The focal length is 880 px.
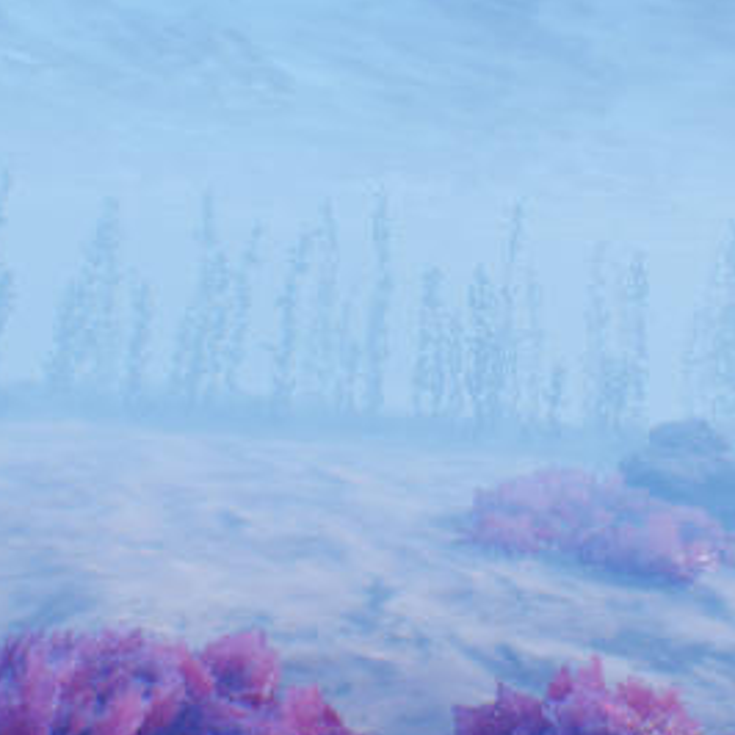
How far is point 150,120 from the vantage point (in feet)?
140

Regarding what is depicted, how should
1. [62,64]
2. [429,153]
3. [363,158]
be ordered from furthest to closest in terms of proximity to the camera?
[363,158], [429,153], [62,64]

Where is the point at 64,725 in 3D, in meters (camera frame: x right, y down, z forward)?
(-1.72, 2.04, 5.82)

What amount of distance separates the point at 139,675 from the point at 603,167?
134 ft

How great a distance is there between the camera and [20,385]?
34.4 meters

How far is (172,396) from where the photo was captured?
34315mm

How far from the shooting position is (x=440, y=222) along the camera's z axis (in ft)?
220

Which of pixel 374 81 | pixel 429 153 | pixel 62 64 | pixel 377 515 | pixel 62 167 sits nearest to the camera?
pixel 377 515

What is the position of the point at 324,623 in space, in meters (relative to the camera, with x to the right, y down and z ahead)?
(-0.35, 2.40, 9.16)

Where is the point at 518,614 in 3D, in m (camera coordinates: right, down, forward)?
(1.65, 2.55, 9.73)

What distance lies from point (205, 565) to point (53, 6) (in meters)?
23.5

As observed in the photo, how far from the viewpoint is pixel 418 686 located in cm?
760

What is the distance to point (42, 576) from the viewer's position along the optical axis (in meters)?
10.4

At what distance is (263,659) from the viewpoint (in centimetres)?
702

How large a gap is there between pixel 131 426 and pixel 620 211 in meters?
38.5

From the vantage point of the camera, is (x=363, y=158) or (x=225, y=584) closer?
(x=225, y=584)

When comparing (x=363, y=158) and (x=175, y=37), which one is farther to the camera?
(x=363, y=158)

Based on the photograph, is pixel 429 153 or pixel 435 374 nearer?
pixel 435 374

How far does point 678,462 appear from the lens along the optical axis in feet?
55.2

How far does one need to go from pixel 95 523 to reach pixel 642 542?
7472mm

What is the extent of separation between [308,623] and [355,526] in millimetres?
4840

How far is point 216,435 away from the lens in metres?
25.5

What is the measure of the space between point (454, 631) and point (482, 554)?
3547mm
